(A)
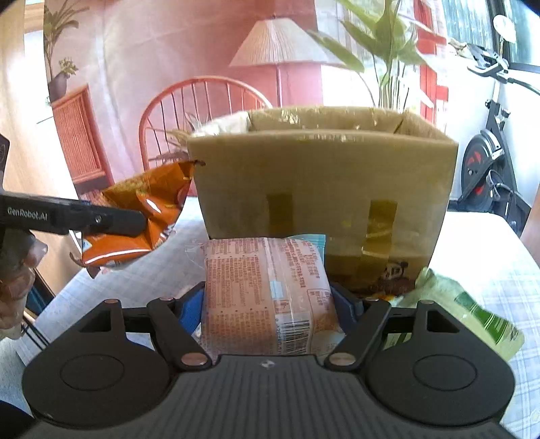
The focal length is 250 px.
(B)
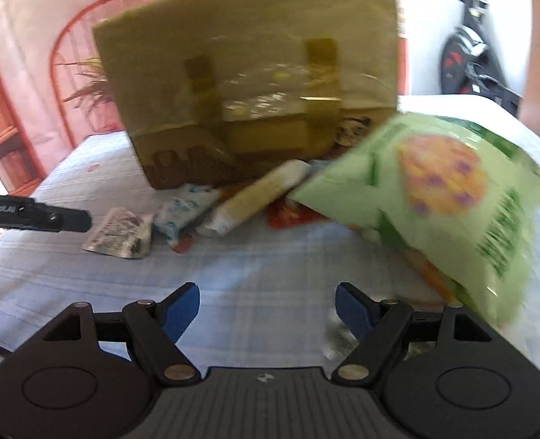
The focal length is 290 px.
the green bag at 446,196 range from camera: 4.8 in
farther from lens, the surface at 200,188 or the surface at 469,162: the surface at 200,188
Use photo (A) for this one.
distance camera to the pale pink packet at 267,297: 4.6 in
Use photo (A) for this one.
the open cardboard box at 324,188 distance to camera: 9.6 in
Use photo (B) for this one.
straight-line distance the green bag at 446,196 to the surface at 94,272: 11.8 in
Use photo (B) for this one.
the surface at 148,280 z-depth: 9.4 in
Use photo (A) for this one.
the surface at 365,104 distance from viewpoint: 21.7 in
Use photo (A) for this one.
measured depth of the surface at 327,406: 1.5 in
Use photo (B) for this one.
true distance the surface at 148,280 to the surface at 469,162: 9.9 in
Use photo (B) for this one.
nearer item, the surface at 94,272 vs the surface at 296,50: the surface at 296,50
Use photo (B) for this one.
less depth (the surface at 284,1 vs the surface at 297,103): the surface at 284,1
